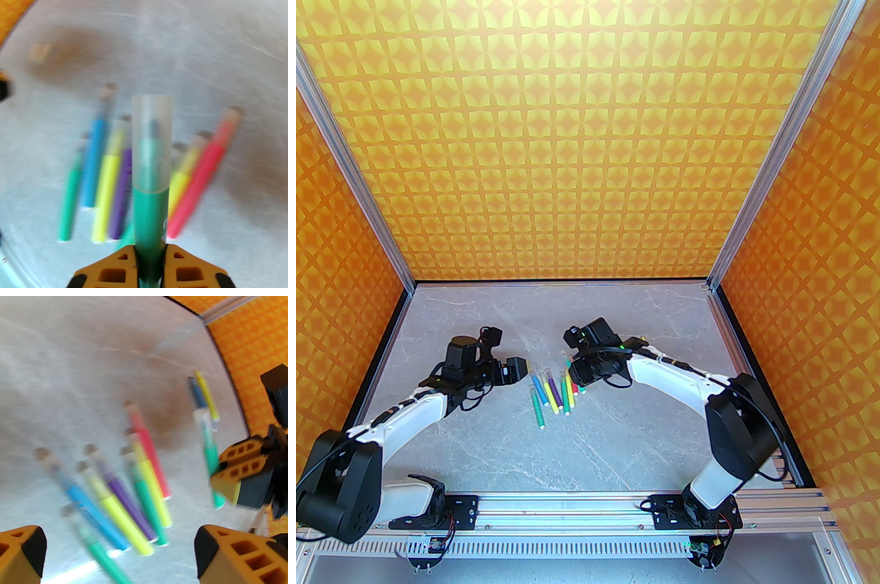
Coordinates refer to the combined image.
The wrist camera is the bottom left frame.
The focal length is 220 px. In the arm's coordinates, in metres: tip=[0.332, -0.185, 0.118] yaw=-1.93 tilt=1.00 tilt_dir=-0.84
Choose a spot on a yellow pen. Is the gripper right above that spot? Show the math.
Yellow pen: at (208, 395)
Where the gripper would land: (34, 515)
Offset right in the picture ≈ 0.332 m
Offset up in the picture ≈ 0.226 m
Picture right, in the arm's axes = (cos(yaw), sin(yaw)) = (cos(-1.93), sin(-1.93)) = (-0.352, -0.936)
Picture up, in the arm's axes = (-sin(yaw), cos(yaw)) = (0.936, -0.352)
Move = offset right × picture right + offset up × picture up = 0.332 × (-0.352, -0.936) + 0.226 × (0.936, -0.352) = (0.095, -0.390) m
New position = tip + move = (0.332, -0.185) + (0.095, -0.390) = (0.427, -0.575) m
Distance to move = √(0.095² + (-0.390)²) = 0.401 m
Lined up (within 0.02 m)? 0.401 ≥ 0.02, so no
